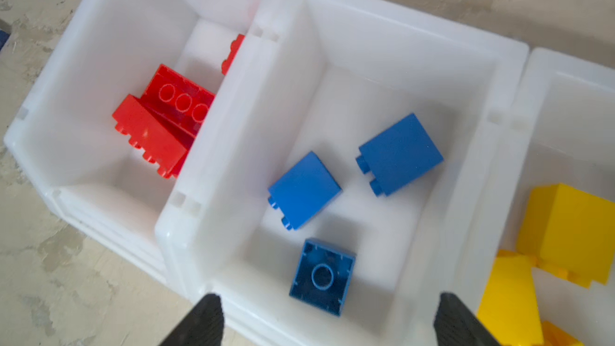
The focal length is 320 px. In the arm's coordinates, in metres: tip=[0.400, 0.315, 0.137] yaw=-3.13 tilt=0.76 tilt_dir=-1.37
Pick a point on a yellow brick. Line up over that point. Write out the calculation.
Yellow brick: pixel (572, 223)
Going straight down, the gripper lands at: (354, 275)
Gap right in the picture ~ 0.114 m
Gap up in the picture ~ 0.027 m
Picture right, in the arm's axes = (cos(yaw), sin(yaw)) = (cos(-3.13), sin(-3.13)) = (-1.000, -0.012)
Picture up, in the arm's axes = (-sin(yaw), cos(yaw)) = (0.012, -1.000)
Move = gap right * picture right + gap up * picture up = 0.114 * (-1.000, -0.012) + 0.027 * (0.012, -1.000) = (-0.114, -0.028) m
New position = tip + move = (0.400, 0.315) + (-0.114, -0.028) = (0.286, 0.287) m
Length of the move = sqrt((-0.114)**2 + (-0.028)**2) = 0.117 m
Lined up already (within 0.02 m)? 0.117 >= 0.02, so no
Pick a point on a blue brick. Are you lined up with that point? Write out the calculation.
Blue brick: pixel (320, 285)
Going straight down, the gripper lands at: (354, 275)
Gap right in the picture ~ -0.020 m
Gap up in the picture ~ -0.005 m
Picture right, in the arm's axes = (cos(yaw), sin(yaw)) = (cos(-3.13), sin(-3.13)) = (-1.000, -0.012)
Picture up, in the arm's axes = (-sin(yaw), cos(yaw)) = (0.012, -1.000)
Move = gap right * picture right + gap up * picture up = -0.020 * (-1.000, -0.012) + (-0.005) * (0.012, -1.000) = (0.020, 0.005) m
New position = tip + move = (0.400, 0.315) + (0.020, 0.005) = (0.420, 0.320) m
Length of the move = sqrt(0.020**2 + 0.005**2) = 0.021 m
Lined up (within 0.02 m)? 0.021 >= 0.02, so no
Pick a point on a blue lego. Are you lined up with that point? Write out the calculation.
Blue lego: pixel (401, 153)
Going straight down, the gripper lands at: (354, 275)
Gap right in the picture ~ 0.031 m
Gap up in the picture ~ 0.065 m
Picture right, in the arm's axes = (cos(yaw), sin(yaw)) = (cos(-3.13), sin(-3.13)) = (-1.000, -0.012)
Picture up, in the arm's axes = (-sin(yaw), cos(yaw)) = (0.012, -1.000)
Move = gap right * picture right + gap up * picture up = 0.031 * (-1.000, -0.012) + 0.065 * (0.012, -1.000) = (-0.030, -0.065) m
New position = tip + move = (0.400, 0.315) + (-0.030, -0.065) = (0.370, 0.250) m
Length of the move = sqrt((-0.030)**2 + (-0.065)**2) = 0.072 m
Lined up (within 0.02 m)? 0.072 >= 0.02, so no
